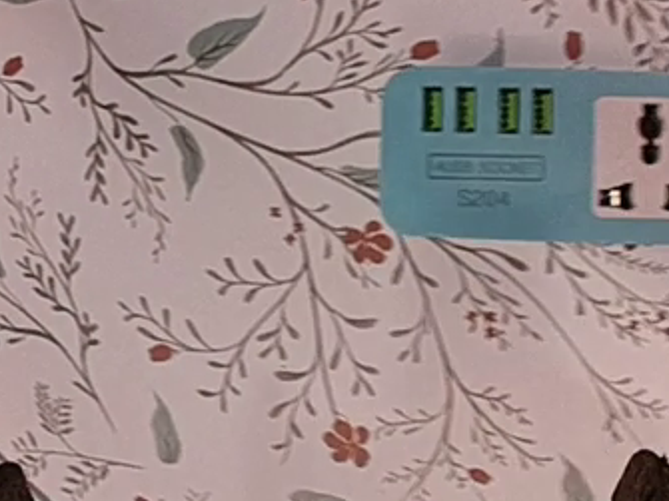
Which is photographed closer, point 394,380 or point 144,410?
point 394,380

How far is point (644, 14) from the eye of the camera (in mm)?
196

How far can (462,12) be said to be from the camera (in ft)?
0.691

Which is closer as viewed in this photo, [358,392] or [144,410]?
[358,392]

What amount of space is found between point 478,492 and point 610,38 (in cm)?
16.2

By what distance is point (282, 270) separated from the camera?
23.7 cm

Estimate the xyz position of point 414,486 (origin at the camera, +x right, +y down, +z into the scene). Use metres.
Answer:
(0.029, 0.086, 0.237)

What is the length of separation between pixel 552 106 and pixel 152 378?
17.6 cm

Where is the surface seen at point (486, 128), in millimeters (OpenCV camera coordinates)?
(43, -33, 185)

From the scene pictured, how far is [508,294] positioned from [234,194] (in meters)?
0.100

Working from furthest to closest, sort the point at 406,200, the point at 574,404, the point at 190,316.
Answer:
the point at 190,316, the point at 574,404, the point at 406,200

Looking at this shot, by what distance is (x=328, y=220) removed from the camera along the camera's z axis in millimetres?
231

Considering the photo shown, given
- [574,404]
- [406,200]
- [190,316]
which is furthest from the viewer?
[190,316]

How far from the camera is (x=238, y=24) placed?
229mm

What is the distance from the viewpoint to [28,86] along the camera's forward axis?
0.254 metres

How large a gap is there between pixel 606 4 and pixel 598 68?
0.022m

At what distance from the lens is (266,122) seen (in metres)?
0.232

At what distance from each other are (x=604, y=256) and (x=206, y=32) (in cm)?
15.8

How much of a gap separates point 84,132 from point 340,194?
0.342ft

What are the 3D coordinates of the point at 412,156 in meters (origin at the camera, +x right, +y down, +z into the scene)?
(0.022, -0.026, 0.191)

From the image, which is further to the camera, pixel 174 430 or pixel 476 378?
pixel 174 430

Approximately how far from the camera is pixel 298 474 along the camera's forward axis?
0.812ft

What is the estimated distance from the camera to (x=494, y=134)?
0.185m
